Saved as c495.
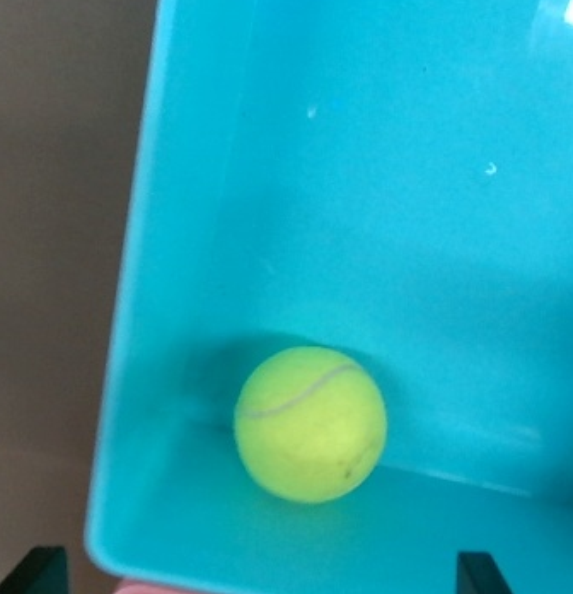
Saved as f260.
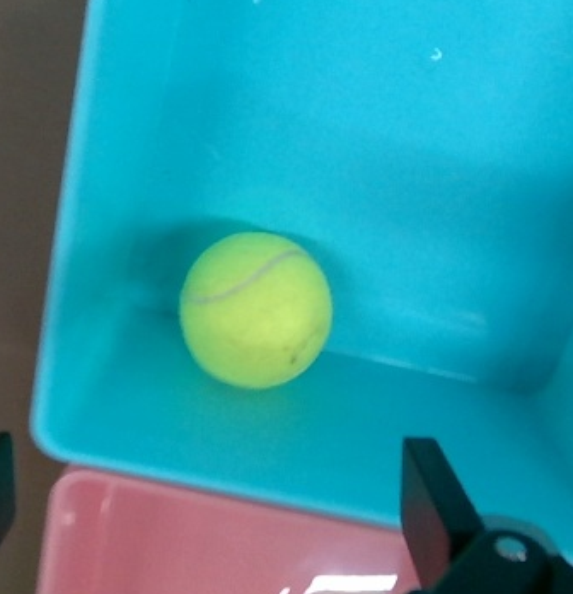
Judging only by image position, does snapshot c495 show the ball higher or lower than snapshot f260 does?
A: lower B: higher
A: lower
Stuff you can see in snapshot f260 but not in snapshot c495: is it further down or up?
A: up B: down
B: down
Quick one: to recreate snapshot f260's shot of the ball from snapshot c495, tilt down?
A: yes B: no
A: yes
